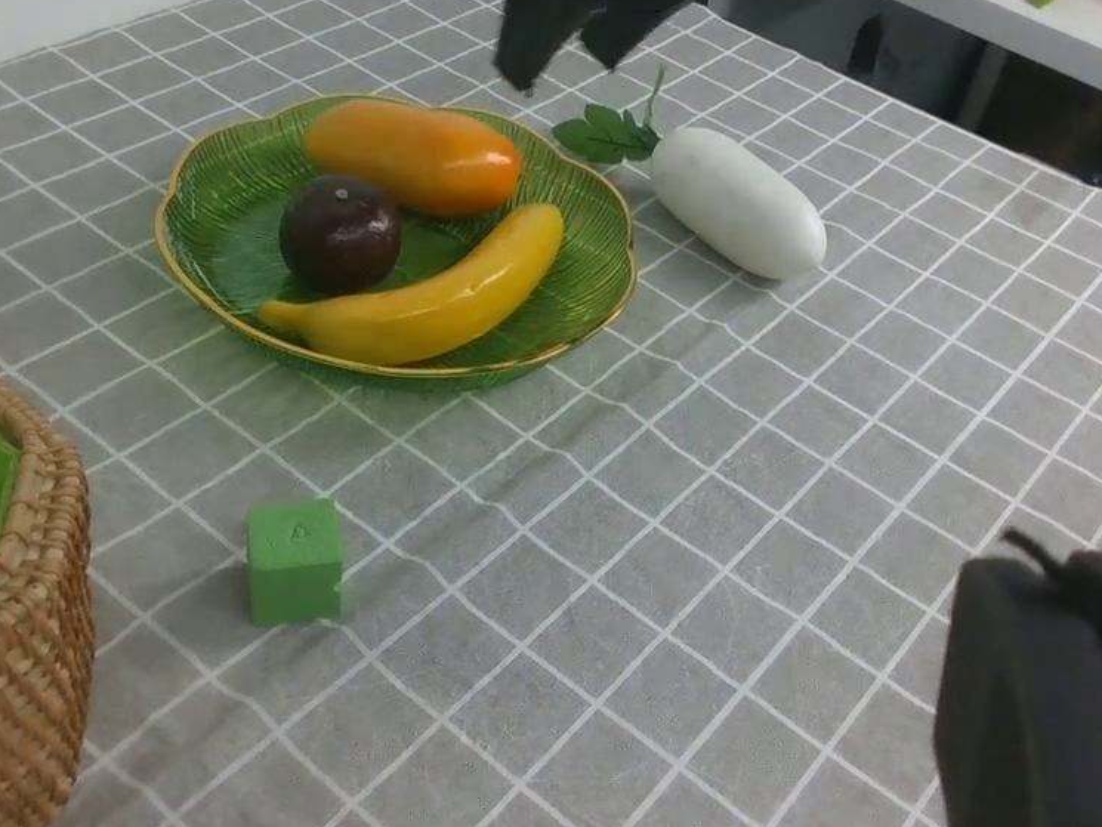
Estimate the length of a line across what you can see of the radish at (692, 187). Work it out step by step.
Real size ≈ 5.5 cm
Edge pixels: (674, 215), (727, 137)
Size in the image = √((727 − 674)² + (215 − 137)²) = 94 px
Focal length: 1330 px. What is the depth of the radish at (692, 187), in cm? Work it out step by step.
Distance from the camera = focal length × real size ÷ size in the image = 1330 × 5.5 ÷ 94 = 77.8 cm
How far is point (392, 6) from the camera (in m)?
0.980
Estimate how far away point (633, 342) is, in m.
0.712
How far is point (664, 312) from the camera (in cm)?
73.8
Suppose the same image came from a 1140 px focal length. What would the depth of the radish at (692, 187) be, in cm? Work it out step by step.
Distance from the camera = focal length × real size ÷ size in the image = 1140 × 5.5 ÷ 94 = 66.7 cm
